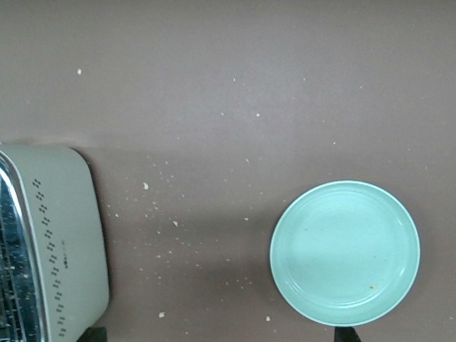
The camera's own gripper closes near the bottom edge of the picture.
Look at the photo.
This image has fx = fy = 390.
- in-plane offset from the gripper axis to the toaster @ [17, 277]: 0.203 meters to the left; 0.036 meters down
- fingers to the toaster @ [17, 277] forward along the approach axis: 0.188 meters
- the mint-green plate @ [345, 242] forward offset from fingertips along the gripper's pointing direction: 0.359 meters
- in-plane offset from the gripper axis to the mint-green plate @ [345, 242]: 0.145 meters to the right; 0.041 meters down
